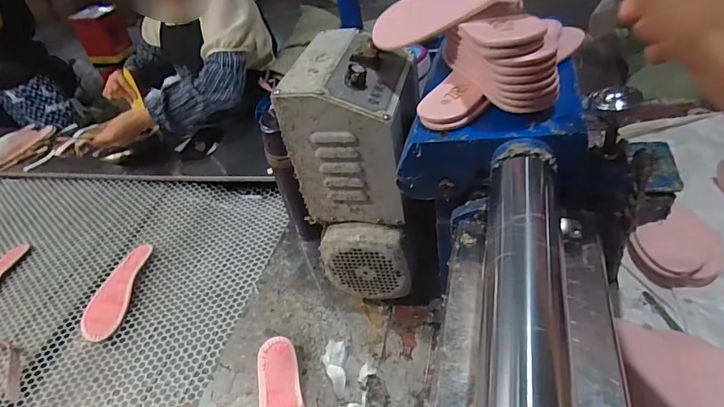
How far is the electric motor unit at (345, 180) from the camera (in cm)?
62.8
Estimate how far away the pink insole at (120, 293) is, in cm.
87.1
